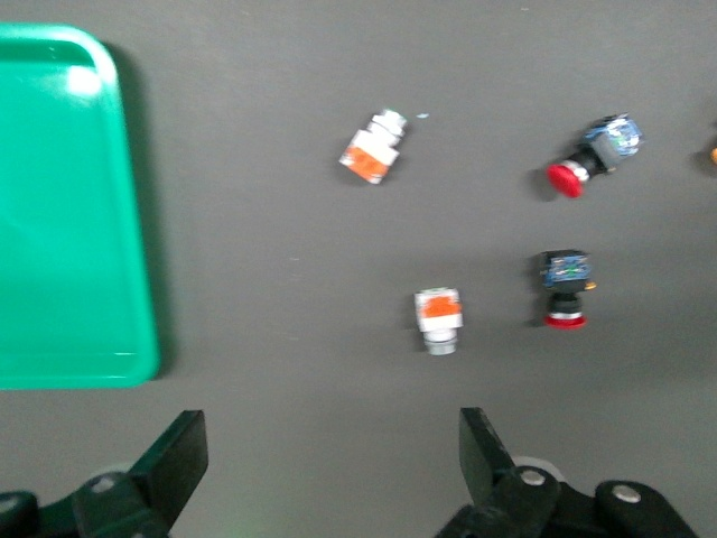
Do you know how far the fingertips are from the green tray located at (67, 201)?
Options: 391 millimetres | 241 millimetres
391 millimetres
